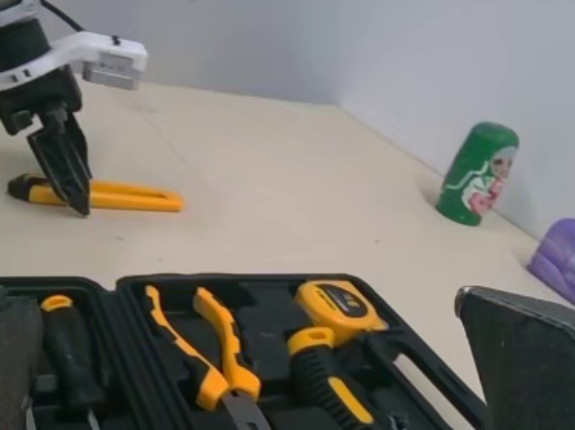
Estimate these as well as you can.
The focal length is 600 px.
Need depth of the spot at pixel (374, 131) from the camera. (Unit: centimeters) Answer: 93 centimeters.
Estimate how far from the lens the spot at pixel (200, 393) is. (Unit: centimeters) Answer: 29 centimeters.
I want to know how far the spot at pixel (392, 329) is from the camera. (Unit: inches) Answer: 15 inches.
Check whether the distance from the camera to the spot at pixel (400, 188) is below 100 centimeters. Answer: Yes.
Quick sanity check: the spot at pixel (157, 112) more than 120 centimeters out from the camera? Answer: No.
